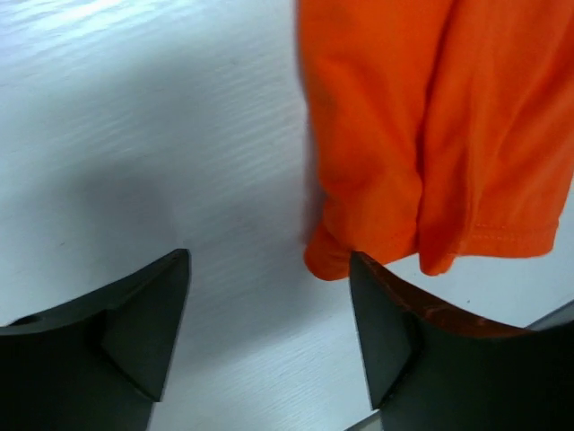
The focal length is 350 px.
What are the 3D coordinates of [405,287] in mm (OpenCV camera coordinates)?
(36, 20, 100)

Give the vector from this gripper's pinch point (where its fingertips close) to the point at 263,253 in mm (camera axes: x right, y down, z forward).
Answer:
(-3, 0, 22)

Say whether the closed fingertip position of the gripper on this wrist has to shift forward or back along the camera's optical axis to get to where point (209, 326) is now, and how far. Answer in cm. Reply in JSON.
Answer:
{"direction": "forward", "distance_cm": 3.1}

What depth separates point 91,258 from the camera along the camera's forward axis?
14.4cm

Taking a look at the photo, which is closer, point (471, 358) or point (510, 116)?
point (471, 358)

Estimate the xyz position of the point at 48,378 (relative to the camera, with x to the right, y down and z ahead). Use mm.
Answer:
(-41, 28, 62)

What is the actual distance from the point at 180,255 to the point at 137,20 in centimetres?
8.4

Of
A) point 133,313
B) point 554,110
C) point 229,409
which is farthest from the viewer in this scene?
point 229,409

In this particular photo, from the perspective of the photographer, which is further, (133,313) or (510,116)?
(510,116)

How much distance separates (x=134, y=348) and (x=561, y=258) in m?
0.302

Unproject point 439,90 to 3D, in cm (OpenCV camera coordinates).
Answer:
(6.8, -5.5, 14.9)

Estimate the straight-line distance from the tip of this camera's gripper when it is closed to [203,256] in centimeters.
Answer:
3.2

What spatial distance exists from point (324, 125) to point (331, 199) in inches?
1.27

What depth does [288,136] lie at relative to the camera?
0.149 meters

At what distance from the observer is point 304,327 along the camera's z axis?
0.203 m

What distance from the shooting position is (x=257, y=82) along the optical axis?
0.445 feet

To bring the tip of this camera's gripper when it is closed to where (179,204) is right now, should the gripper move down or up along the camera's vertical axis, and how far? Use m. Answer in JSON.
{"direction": "up", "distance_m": 0.023}

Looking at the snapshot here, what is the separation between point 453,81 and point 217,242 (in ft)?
0.403

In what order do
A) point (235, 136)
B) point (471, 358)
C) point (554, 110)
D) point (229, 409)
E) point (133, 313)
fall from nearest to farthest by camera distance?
point (471, 358) → point (133, 313) → point (235, 136) → point (554, 110) → point (229, 409)

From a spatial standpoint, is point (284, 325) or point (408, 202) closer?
point (408, 202)

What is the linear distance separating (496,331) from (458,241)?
112 millimetres

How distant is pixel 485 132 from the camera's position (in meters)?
0.160

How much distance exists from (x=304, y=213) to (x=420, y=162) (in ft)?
0.192

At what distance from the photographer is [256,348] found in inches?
7.79

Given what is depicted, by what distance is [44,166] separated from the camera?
0.408ft

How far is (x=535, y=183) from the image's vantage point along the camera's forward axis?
0.180m

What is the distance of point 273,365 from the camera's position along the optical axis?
20.9 cm
